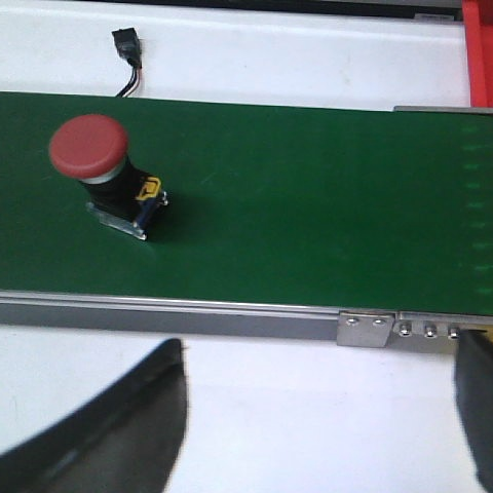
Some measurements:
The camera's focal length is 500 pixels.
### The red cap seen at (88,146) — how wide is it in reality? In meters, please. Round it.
0.04 m

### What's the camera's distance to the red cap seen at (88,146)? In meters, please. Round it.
0.25 m

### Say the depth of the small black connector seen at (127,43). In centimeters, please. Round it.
46 cm

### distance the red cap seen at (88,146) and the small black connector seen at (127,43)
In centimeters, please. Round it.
25 cm

